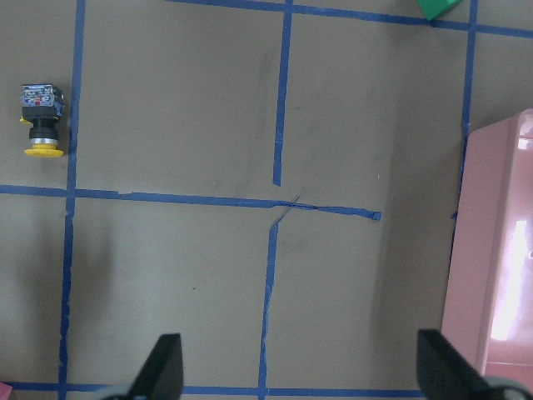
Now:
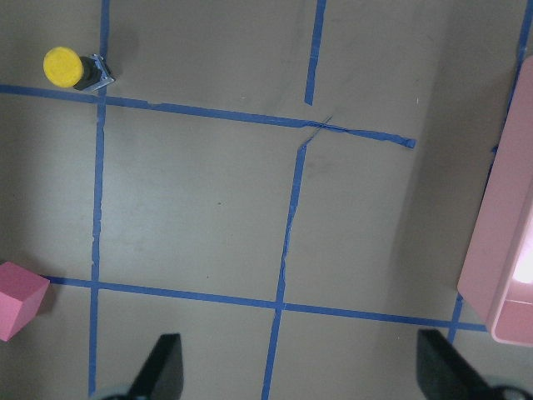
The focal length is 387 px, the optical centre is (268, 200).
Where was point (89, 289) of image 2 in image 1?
[56, 393]
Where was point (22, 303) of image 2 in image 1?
out of view
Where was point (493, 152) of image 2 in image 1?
[453, 218]
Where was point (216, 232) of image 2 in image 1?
[192, 318]
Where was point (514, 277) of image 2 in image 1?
[491, 337]
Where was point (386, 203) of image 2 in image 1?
[360, 275]
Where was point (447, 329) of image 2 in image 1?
hidden
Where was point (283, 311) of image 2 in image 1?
[266, 396]
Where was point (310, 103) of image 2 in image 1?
[278, 184]
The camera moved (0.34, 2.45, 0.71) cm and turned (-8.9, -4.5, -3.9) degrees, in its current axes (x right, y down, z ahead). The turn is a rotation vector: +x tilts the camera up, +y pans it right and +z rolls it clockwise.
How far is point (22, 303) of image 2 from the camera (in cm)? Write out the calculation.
In image 1: out of view, so can't triangulate
Depth ≈ 46.4 cm
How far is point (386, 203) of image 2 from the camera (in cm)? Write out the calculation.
In image 1: (360, 275)
Lens distortion: small
Without the rotation = (360, 275) rotated by (8.9, 4.5, 3.9) degrees = (387, 222)
Shift in y = 222 - 203 = 19 px
Pixels from centre = 222 - 200 = 22 px
Depth = (focal length · move down - pixels from centre · move ahead) / shift = (387 · 2.45 - 22 · 0.71) / 19 = (948.15 - 15.62) / 19 = 932.53 / 19 = 49.1 cm
